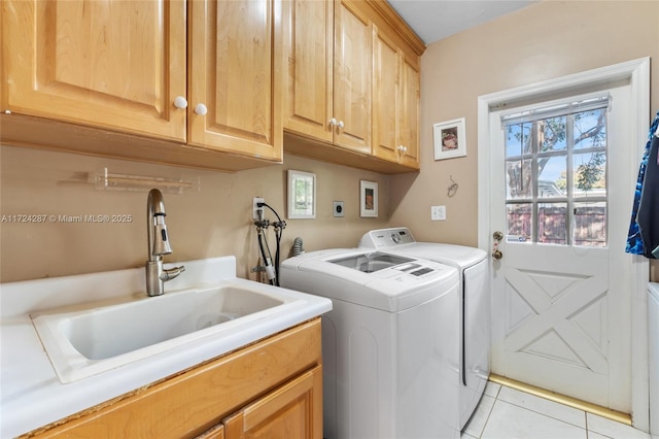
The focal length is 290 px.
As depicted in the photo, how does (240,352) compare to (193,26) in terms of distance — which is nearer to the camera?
(240,352)

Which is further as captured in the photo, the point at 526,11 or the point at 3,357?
the point at 526,11

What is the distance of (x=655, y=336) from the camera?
4.78 feet

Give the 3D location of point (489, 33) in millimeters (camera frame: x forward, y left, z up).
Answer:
(2051, -1135, 1317)

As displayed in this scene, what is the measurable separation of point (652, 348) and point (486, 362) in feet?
2.68

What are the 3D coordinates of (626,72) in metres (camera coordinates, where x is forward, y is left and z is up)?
(1.62, -1.66, 0.82)

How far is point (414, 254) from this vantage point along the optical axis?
5.66 ft

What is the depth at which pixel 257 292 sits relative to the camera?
109 centimetres

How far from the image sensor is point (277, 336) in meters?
0.83

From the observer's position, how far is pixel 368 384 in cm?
113

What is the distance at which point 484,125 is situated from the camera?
207 cm

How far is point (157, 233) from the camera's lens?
975 millimetres

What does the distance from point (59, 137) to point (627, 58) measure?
264 cm

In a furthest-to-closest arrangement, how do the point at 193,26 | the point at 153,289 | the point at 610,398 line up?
the point at 610,398 → the point at 153,289 → the point at 193,26

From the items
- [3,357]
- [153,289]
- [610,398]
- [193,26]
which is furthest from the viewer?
[610,398]

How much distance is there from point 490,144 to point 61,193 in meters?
2.38

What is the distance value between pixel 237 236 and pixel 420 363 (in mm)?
975

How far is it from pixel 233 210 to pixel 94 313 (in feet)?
2.15

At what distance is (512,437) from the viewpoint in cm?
155

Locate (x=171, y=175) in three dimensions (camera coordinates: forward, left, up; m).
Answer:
(1.18, 0.65, 0.18)

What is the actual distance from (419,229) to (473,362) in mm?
1042

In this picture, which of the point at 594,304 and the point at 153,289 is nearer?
the point at 153,289

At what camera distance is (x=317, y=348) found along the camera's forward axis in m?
0.97
